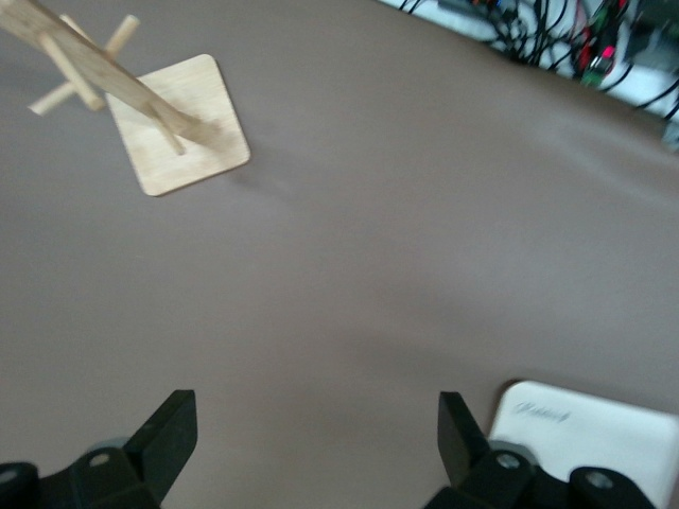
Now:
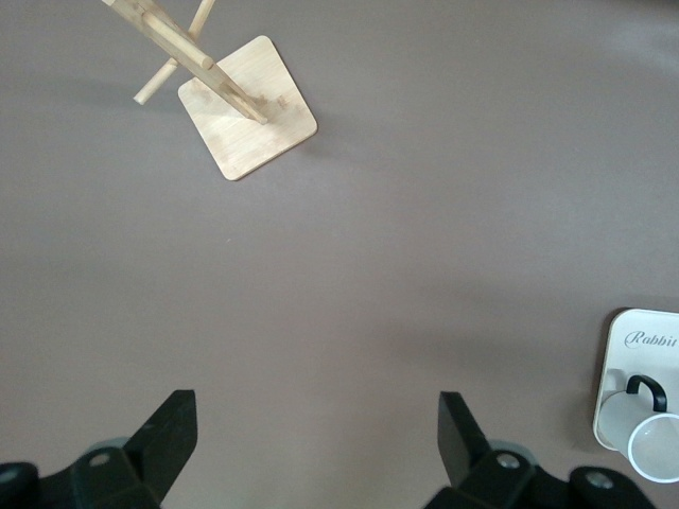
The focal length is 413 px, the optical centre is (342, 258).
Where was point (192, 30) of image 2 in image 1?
[109, 48]
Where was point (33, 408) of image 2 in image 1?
out of view
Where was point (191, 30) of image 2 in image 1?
[107, 48]
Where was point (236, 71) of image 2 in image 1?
[172, 85]
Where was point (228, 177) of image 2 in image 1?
[149, 192]
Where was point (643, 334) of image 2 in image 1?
[534, 405]
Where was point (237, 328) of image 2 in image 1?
[134, 350]
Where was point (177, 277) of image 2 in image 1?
[76, 288]
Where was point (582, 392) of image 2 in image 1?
hidden
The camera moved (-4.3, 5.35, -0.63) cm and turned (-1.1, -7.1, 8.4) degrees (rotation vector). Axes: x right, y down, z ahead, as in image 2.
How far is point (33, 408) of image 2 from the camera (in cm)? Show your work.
In image 1: out of view, so can't triangulate
Estimated depth ~ 69.2 cm
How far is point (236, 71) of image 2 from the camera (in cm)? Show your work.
In image 1: (172, 85)
Lens distortion: small
Corrected for the turn = (172, 85) rotated by (1.1, 7.1, -8.4) degrees = (205, 106)
Parallax in y = 106 - 71 = 35 px
Pixels from centre = 106 - 258 = -152 px
Depth = (focal length * move down - pixels from centre * move ahead) / parallax = (413 * 5.35 - (-152) * (-0.63)) / 35 = (2209.55 - 95.76) / 35 = 2113.79 / 35 = 60.4 cm
